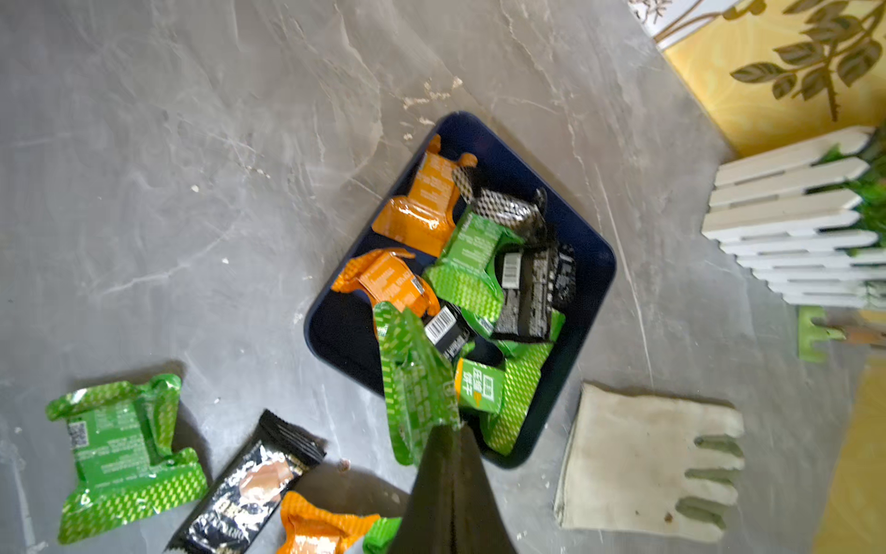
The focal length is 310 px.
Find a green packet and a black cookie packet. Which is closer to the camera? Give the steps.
Green packet: at (136, 479), depth ≈ 18.8 cm
Black cookie packet: at (281, 453), depth ≈ 21.6 cm
Compare the depths: 18.8 < 21.6
Closer: green packet
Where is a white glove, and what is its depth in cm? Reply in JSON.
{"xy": [625, 487], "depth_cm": 32.1}
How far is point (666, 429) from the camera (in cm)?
33.8
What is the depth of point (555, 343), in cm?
27.6
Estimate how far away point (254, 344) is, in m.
0.223
